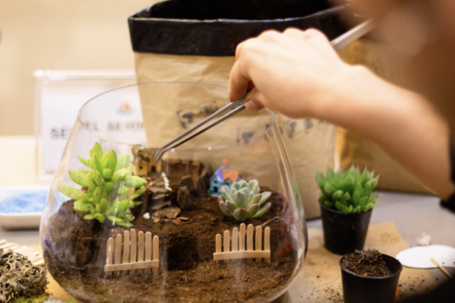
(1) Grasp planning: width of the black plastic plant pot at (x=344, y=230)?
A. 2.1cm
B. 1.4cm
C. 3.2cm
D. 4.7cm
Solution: D.
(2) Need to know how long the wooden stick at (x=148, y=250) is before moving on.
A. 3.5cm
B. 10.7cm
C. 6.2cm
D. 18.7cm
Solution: A.
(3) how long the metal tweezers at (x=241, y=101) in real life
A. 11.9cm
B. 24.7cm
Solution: B.
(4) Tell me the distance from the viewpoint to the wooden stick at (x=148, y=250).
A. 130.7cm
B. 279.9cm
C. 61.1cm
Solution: C.
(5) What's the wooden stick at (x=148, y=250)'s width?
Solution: 0.5cm.
